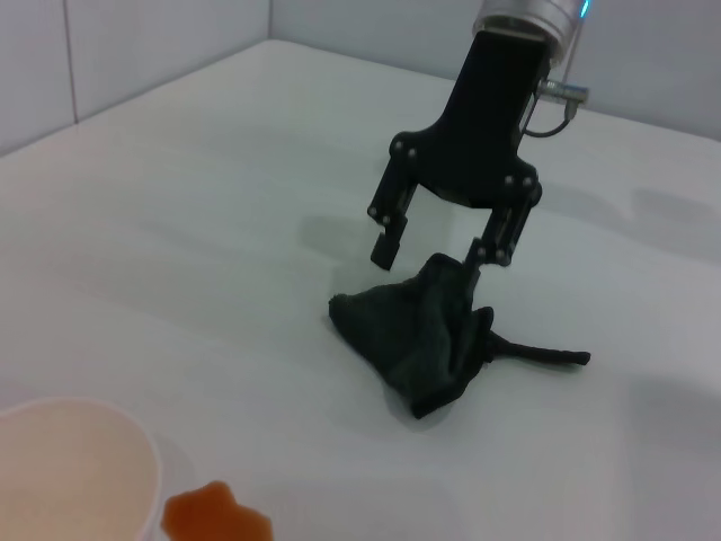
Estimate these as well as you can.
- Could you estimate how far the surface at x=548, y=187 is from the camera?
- 0.649 meters.
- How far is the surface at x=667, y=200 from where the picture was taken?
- 0.660 meters.
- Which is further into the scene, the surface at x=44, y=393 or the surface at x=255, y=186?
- The surface at x=255, y=186.
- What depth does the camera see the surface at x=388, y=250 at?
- 0.415 meters.
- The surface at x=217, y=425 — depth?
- 0.349 meters.
